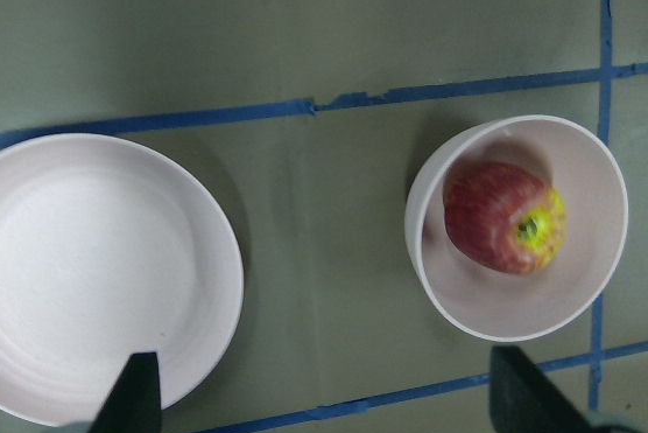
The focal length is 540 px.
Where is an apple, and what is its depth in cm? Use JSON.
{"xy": [504, 216], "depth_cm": 34.6}
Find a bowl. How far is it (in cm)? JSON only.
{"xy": [493, 306], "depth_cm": 38.0}
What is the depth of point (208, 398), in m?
0.398
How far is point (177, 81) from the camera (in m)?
0.351
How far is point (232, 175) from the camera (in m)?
0.369
